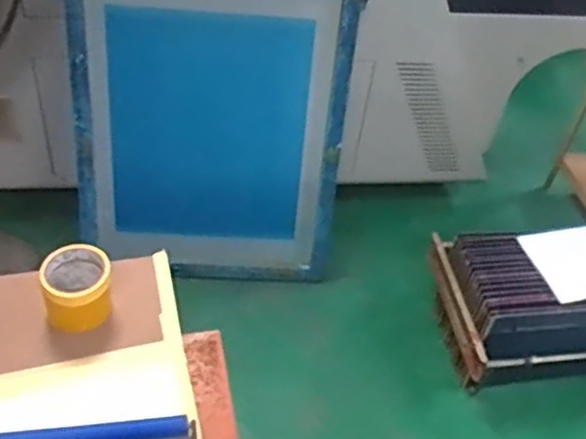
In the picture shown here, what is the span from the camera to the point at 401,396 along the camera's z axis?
1.882 meters

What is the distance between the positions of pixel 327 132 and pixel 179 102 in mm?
409

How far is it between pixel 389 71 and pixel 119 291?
1.237 metres

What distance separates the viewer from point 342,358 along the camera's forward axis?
1.935 m

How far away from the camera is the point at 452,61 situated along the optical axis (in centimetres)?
197.9

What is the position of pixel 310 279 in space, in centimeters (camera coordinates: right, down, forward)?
(5.3, 17.9, 203.4)

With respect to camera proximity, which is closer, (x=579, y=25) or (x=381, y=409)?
(x=381, y=409)

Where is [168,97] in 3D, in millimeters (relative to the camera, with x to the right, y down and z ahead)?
(-330, -326, 1763)

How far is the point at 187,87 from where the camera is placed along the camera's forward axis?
5.793 ft

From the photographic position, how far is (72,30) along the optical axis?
5.182ft

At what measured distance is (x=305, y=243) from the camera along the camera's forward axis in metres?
2.013

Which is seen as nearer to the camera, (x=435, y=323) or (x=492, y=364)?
(x=492, y=364)

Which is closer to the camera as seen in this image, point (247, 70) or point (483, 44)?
point (247, 70)

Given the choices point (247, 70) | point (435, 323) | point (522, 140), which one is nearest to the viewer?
point (247, 70)

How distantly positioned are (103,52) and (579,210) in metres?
1.760

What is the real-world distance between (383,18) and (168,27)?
0.587 m

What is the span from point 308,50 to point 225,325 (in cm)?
78.4

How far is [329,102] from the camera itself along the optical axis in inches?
69.66

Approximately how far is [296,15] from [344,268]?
0.792 m

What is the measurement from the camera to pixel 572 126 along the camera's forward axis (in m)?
2.361

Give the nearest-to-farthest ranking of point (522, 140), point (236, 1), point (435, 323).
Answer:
1. point (236, 1)
2. point (435, 323)
3. point (522, 140)

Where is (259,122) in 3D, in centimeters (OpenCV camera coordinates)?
(-9.4, -27.5, 187.8)

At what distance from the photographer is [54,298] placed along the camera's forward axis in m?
0.890
